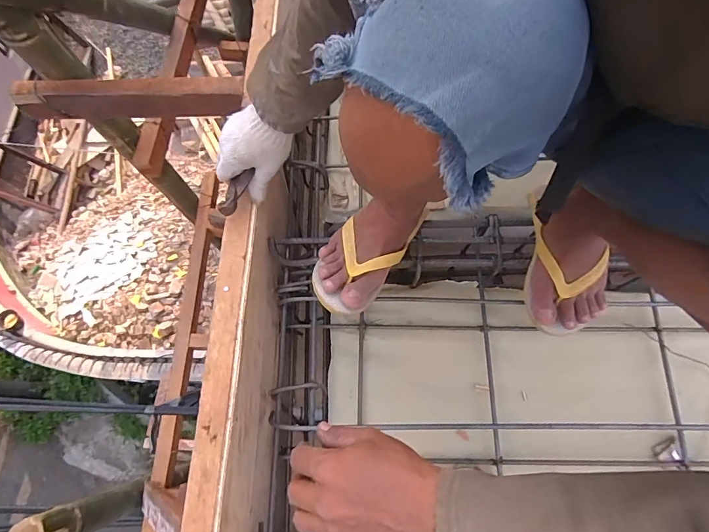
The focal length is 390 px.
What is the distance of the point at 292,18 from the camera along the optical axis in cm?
39.8

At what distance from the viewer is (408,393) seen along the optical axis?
614 millimetres

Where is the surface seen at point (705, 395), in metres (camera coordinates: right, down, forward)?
(0.543, 0.201, 0.633)

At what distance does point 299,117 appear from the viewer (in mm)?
468

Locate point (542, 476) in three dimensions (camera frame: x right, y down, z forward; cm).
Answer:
(13.0, 14.5, 28.0)

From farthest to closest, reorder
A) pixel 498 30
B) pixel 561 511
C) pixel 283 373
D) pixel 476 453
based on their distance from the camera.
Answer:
pixel 283 373 > pixel 476 453 > pixel 561 511 > pixel 498 30

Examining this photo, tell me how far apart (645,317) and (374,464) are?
562 millimetres

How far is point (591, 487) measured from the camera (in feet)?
0.868

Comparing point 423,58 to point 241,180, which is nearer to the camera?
point 423,58

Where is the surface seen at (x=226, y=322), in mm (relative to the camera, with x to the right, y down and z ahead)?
(-164, 71, 493)

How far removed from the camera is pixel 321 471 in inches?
12.06

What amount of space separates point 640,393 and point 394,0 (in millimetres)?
696

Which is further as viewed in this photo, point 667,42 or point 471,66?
point 667,42

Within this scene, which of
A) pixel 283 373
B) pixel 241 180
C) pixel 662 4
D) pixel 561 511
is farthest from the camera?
pixel 283 373

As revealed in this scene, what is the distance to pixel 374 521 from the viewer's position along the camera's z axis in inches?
11.67

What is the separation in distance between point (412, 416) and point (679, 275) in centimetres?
38.8

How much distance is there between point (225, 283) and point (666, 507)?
463 millimetres

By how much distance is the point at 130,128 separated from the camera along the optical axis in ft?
2.684

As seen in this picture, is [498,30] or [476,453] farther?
[476,453]

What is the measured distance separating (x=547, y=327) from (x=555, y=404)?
0.459ft

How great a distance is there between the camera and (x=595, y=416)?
61.3cm

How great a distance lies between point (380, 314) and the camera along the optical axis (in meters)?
0.658

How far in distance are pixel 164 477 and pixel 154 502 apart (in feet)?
0.753
